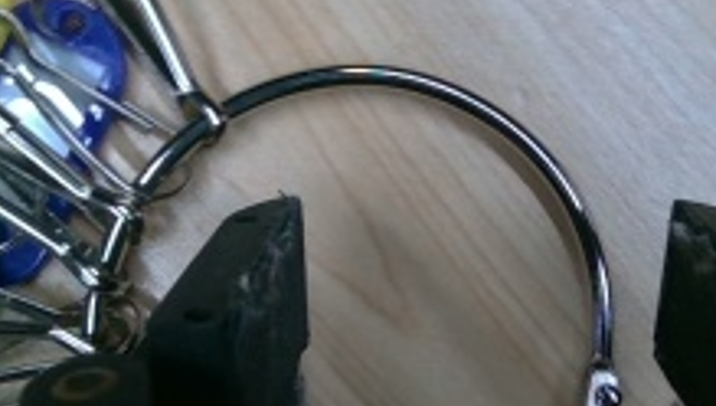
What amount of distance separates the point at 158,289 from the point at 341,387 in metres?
0.034

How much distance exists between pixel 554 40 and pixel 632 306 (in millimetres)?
47

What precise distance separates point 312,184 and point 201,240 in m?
0.020

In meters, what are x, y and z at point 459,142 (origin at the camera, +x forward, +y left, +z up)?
(0.118, -0.017, 0.010)

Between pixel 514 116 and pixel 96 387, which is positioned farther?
pixel 514 116

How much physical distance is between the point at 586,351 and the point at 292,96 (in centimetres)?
6.6

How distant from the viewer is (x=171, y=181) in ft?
0.391

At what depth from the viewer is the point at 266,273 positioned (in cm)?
8.2

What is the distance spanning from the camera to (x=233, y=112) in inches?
4.62

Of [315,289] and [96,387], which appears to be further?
[315,289]

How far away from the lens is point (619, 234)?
11.7 centimetres

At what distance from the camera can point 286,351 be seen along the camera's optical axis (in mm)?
89

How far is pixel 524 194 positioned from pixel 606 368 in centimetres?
3.2

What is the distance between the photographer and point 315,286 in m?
0.119

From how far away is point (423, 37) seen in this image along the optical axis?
0.118 meters

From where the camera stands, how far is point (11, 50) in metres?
0.115

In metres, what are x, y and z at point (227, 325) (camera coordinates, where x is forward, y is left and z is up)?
(0.069, 0.012, -0.012)

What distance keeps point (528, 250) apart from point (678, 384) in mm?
37

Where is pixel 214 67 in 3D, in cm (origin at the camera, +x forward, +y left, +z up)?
(11.9, 2.3, 2.2)

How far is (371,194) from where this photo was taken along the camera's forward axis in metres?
0.118
